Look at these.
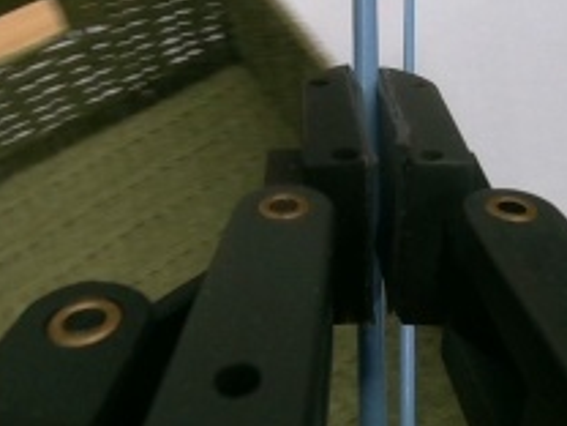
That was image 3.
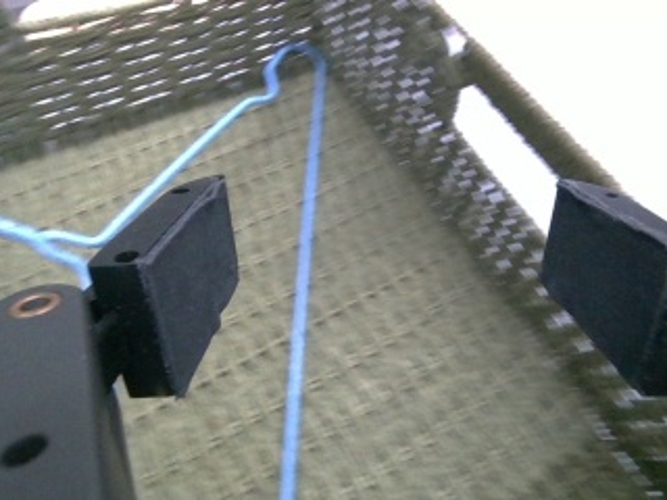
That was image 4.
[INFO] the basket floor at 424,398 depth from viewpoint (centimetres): 22.0
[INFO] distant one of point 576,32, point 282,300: point 576,32
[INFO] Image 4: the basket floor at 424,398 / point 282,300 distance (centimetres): 8.8
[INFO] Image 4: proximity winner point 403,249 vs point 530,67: point 403,249
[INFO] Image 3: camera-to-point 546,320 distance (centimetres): 6.0
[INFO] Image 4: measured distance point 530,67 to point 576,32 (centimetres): 8.1
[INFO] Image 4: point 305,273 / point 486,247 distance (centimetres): 10.1
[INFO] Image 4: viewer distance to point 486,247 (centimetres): 24.6
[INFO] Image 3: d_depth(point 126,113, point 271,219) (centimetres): 29.5
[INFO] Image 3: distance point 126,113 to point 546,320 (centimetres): 34.5
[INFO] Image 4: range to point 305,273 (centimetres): 25.0
